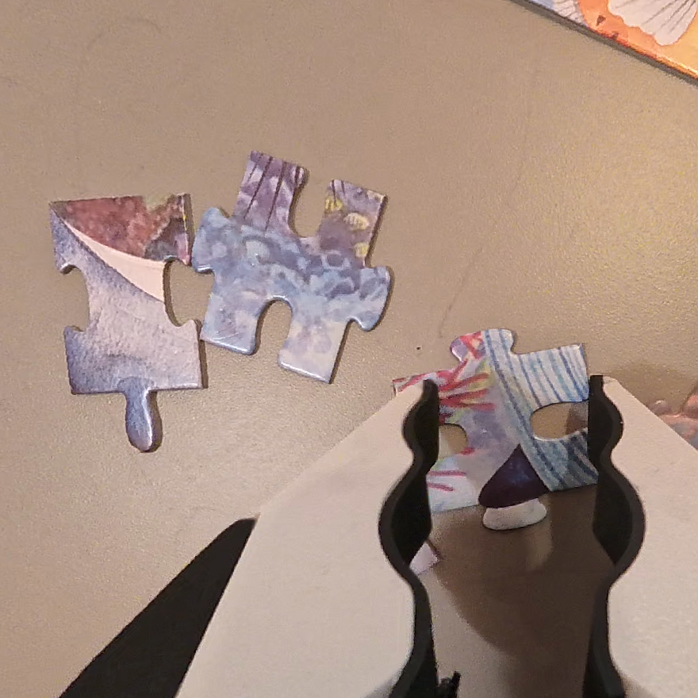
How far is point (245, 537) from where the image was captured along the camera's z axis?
0.09m

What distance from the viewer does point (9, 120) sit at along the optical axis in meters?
0.19

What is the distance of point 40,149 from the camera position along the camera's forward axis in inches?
7.43

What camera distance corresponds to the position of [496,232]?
154 millimetres

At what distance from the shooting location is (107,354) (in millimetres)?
181

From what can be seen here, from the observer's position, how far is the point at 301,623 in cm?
7.7
